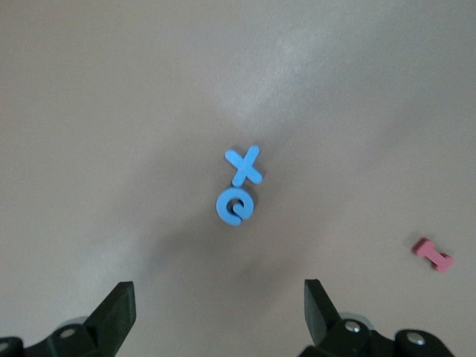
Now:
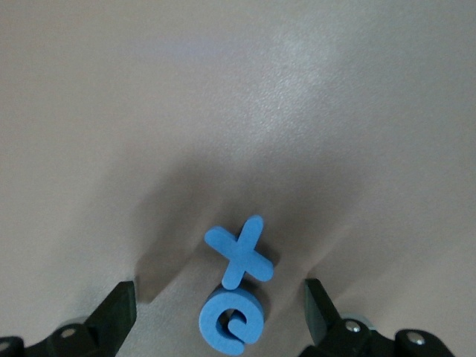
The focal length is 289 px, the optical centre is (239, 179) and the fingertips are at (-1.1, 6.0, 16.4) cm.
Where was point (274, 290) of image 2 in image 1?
[261, 192]
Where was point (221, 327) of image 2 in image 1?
[229, 208]
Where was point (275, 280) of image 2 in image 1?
[263, 187]
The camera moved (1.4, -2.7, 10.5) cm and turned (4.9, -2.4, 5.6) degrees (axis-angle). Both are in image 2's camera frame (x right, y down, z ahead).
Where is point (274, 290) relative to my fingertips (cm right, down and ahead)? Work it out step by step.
Match in image 1: (261, 192)
Lens distortion: small
Without the rotation = (261, 192) rotated by (-4.9, 2.4, -5.6) degrees = (276, 214)
Parallax in y = 214 - 290 = -76 px
Pixels from centre = 214 - 179 = 35 px
Depth = (focal length * move down - pixels from centre * move ahead) / parallax = (289 * (-2.7) - 35 * 10.5) / (-76) = (-780.3 - 367.5) / (-76) = -1147.8 / (-76) = 15.1 cm
Right of the camera = (x - centre x) * depth / focal length = (274 - 239) * 15.1 / 289 = 1.8 cm
Down from the camera = (y - centre y) * depth / focal length = (290 - 179) * 15.1 / 289 = 5.8 cm
Offset = (right, down, depth) - fingertips = (1.8, 5.8, 15.1) - (-1.1, 6.0, 16.4) = (2.9, -0.2, -1.3) cm
Between the fingers? maybe
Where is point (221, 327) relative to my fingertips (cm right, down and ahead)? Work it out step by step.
Match in image 1: (229, 208)
Lens distortion: small
Without the rotation = (229, 208) rotated by (-4.9, 2.4, -5.6) degrees = (245, 233)
Parallax in y = 233 - 327 = -94 px
Pixels from centre = 233 - 179 = 54 px
Depth = (focal length * move down - pixels from centre * move ahead) / parallax = (289 * (-2.7) - 54 * 10.5) / (-94) = (-780.3 - 567) / (-94) = -1347.3 / (-94) = 14.3 cm
Right of the camera = (x - centre x) * depth / focal length = (221 - 239) * 14.3 / 289 = -0.9 cm
Down from the camera = (y - centre y) * depth / focal length = (327 - 179) * 14.3 / 289 = 7.3 cm
Offset = (right, down, depth) - fingertips = (-0.9, 7.3, 14.3) - (-1.1, 6.0, 16.4) = (0.2, 1.3, -2.1) cm
Between the fingers? maybe
